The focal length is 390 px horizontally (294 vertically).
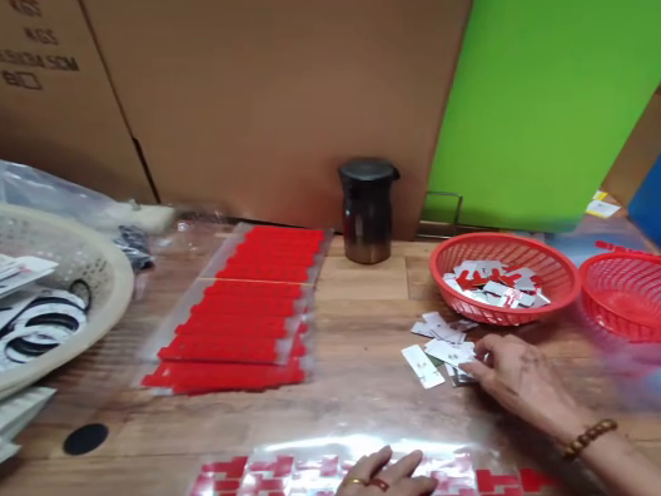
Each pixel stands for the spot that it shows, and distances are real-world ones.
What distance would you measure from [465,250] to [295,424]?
35.2cm

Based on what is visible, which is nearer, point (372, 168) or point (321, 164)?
point (372, 168)

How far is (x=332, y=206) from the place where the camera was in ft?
2.109

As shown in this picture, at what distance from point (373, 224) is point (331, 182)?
115 millimetres

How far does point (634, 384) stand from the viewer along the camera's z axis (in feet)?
1.232

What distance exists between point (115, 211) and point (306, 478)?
577mm

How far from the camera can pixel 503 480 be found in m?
0.311

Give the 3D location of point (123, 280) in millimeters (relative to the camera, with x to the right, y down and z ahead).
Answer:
(-218, 48, 474)

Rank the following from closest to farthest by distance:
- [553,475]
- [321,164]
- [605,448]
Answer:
[605,448], [553,475], [321,164]

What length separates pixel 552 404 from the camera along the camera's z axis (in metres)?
0.279

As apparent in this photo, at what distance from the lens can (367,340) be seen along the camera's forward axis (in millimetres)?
468

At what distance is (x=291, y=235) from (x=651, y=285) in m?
0.552

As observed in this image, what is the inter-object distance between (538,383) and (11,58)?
30.74 inches

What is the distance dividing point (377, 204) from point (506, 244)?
0.664 ft

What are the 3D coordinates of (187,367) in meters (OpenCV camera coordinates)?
(-0.149, 0.170, 0.450)

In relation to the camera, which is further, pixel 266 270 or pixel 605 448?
pixel 266 270

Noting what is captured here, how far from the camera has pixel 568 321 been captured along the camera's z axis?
0.462 m

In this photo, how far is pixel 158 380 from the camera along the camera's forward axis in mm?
443

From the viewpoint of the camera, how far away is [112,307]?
438 millimetres

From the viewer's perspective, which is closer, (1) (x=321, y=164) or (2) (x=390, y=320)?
(2) (x=390, y=320)

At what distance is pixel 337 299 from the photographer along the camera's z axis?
1.746 feet

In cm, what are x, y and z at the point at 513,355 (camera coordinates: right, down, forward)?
(16.4, 12.9, 32.6)

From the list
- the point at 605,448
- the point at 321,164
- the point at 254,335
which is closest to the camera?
the point at 605,448
